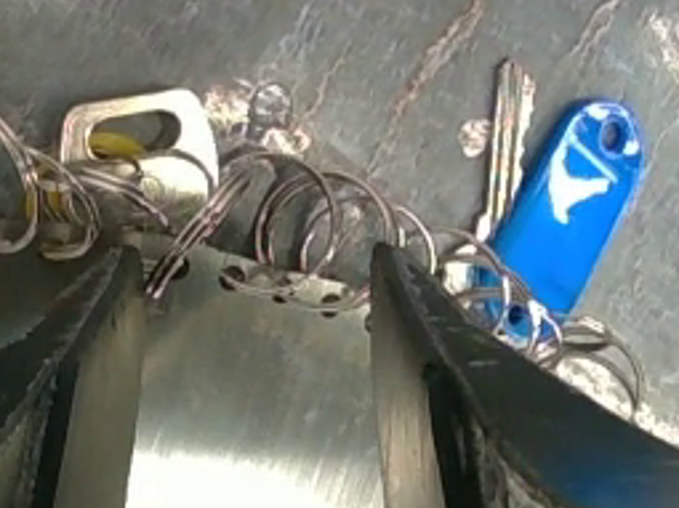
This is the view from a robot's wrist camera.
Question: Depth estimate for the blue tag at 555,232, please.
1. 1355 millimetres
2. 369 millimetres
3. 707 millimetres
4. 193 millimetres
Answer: 4

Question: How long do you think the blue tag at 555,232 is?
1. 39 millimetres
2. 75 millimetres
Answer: 1

